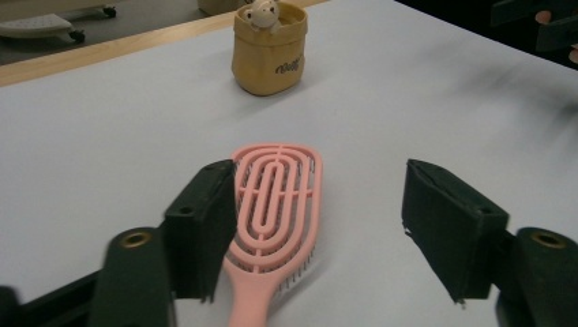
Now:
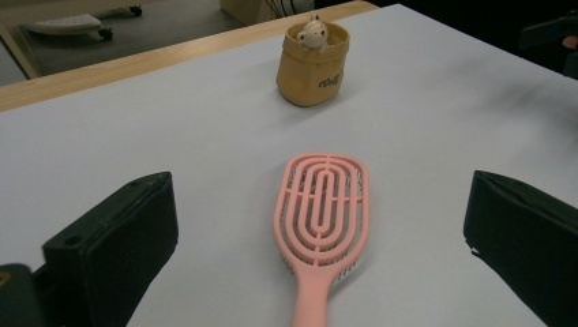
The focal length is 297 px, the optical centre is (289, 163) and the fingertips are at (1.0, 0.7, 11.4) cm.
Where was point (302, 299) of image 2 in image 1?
[237, 314]
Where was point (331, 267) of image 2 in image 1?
[274, 273]
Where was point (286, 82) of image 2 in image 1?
[241, 69]
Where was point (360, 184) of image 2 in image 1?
[312, 176]
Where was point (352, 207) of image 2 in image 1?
[300, 202]
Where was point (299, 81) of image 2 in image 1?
[253, 66]
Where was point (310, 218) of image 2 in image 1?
[252, 217]
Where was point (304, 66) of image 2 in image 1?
[257, 49]
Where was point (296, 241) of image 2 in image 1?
[234, 245]
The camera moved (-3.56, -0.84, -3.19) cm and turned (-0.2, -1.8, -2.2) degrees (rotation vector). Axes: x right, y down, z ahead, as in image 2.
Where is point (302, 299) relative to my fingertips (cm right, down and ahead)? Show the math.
Same point in image 1: (237, 314)
Lens distortion: small
With the camera's turn undone = (237, 314) rotated by (0.2, 1.8, 2.2) degrees = (241, 310)
Disparity in x = 241 - 302 = -61 px
Pixels from centre = 241 - 289 = -48 px
Depth = (focal length * move right - pixels from centre * move ahead) / disparity = (297 * (-3.56) - (-48) * (-3.19)) / (-61) = (-1057.32 - 153.12) / (-61) = -1210.44 / (-61) = 19.8 cm
Right of the camera = (x - centre x) * depth / focal length = (302 - 289) * 19.8 / 297 = 0.9 cm
Down from the camera = (y - centre y) * depth / focal length = (299 - 163) * 19.8 / 297 = 9.1 cm
From the fingertips = (right, down, depth) - fingertips = (0.9, 9.1, 19.8) - (1.0, 0.7, 11.4) = (-0.1, 8.4, 8.4) cm
Would closing now pinch that exact spot? no
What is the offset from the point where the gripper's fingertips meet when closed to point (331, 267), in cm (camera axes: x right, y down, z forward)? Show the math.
Same point in image 1: (274, 273)
Lens distortion: small
With the camera's turn undone = (274, 273) rotated by (0.2, 1.8, 2.2) degrees = (279, 271)
Disparity in x = 279 - 331 = -52 px
Pixels from centre = 279 - 289 = -10 px
Depth = (focal length * move right - pixels from centre * move ahead) / disparity = (297 * (-3.56) - (-10) * (-3.19)) / (-52) = (-1057.32 - 31.9) / (-52) = -1089.22 / (-52) = 20.9 cm
Right of the camera = (x - centre x) * depth / focal length = (331 - 289) * 20.9 / 297 = 3.0 cm
Down from the camera = (y - centre y) * depth / focal length = (267 - 163) * 20.9 / 297 = 7.3 cm
From the fingertips = (right, down, depth) - fingertips = (3.0, 7.3, 20.9) - (1.0, 0.7, 11.4) = (2.0, 6.6, 9.5) cm
Would closing now pinch that exact spot? no
